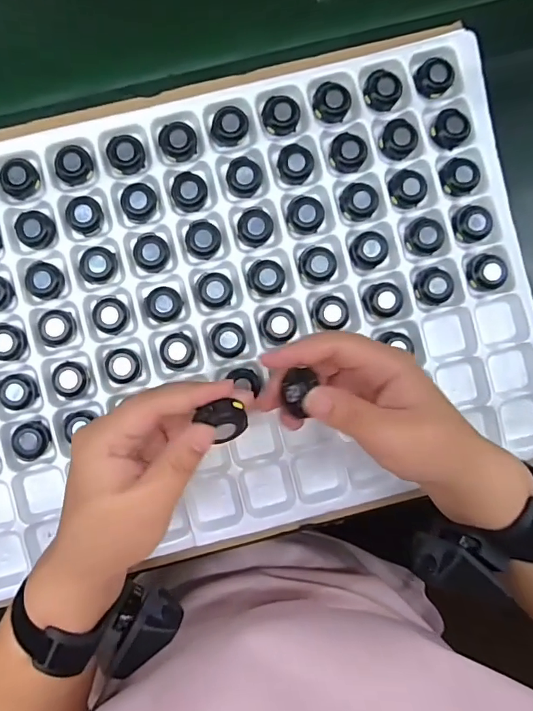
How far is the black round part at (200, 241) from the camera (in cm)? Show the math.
Opposite edges: (202, 220), (203, 258)
True span ≈ 3.1 cm
Span in pixels = √((203 − 202)² + (258 − 220)²) = 38 px
Focal length ≈ 460 px
Depth = focal length × true span ÷ span in pixels = 460 × 3.1 ÷ 38 = 37.5 cm
